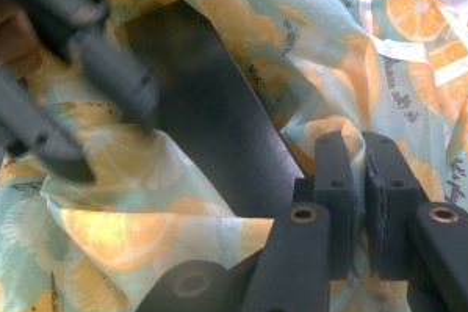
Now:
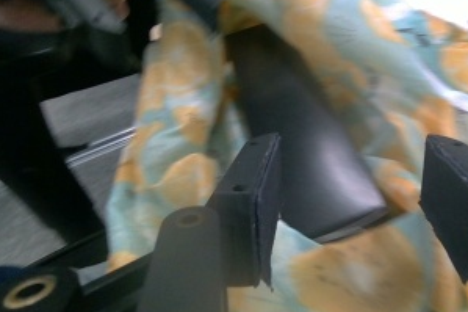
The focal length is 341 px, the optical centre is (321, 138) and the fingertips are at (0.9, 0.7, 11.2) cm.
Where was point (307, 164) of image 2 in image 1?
[234, 156]
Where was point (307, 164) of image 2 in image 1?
[234, 156]
